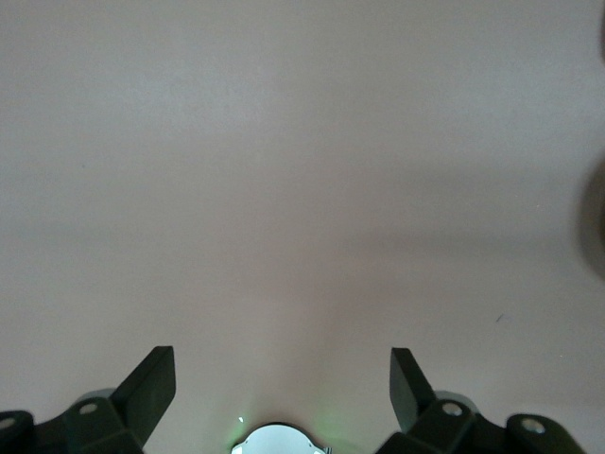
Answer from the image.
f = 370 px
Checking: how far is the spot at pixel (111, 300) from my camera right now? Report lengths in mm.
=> About 658 mm from the camera.
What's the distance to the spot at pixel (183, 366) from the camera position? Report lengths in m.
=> Roughly 0.688 m.
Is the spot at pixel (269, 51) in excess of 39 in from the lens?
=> No.
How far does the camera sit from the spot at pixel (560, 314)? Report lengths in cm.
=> Around 63.1 cm.
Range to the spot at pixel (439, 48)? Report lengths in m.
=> Around 0.530 m.
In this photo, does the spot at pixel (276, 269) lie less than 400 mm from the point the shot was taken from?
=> No.
